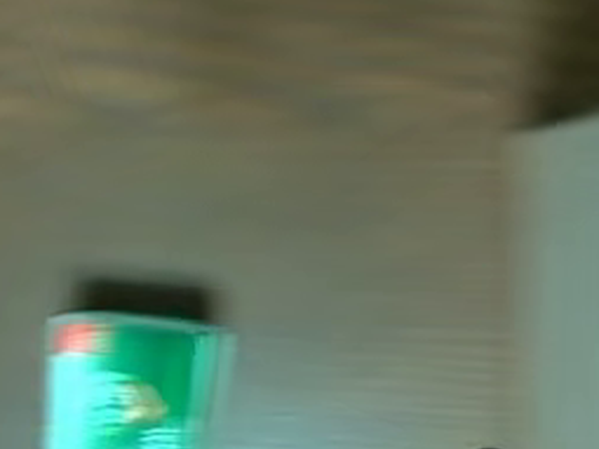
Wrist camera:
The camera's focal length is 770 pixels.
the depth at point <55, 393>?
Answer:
About 25.6 centimetres
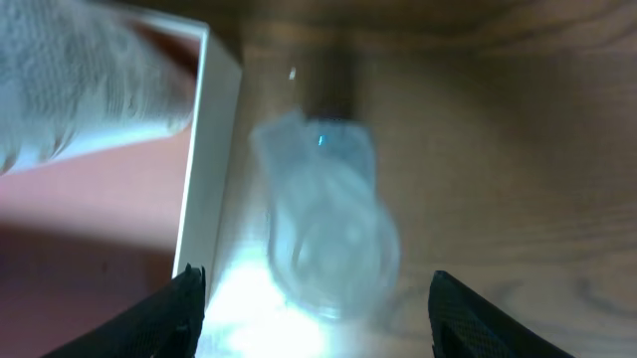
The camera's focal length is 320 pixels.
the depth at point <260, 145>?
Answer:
About 24.1 centimetres
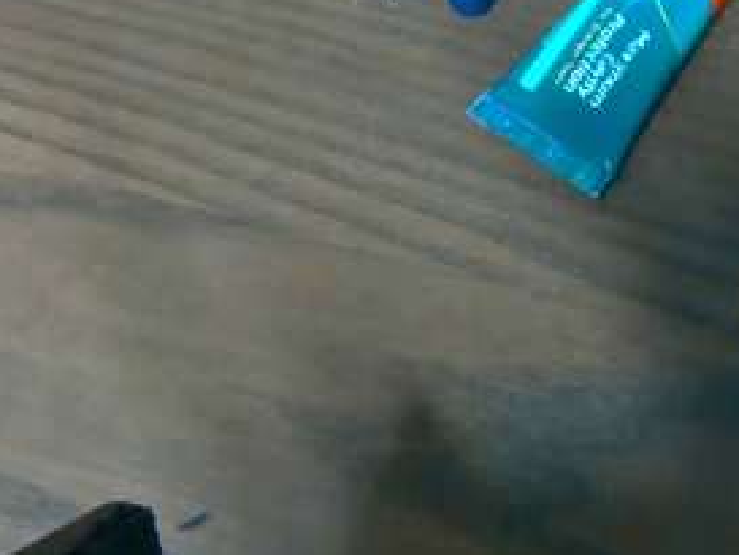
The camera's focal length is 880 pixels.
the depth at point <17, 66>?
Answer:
About 22.9 centimetres
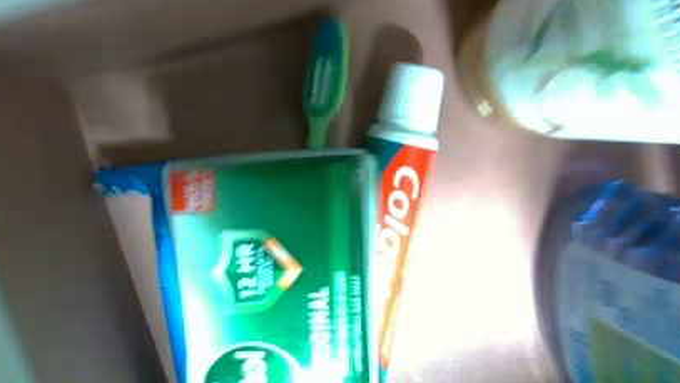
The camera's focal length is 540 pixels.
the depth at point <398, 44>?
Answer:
About 18.0 centimetres
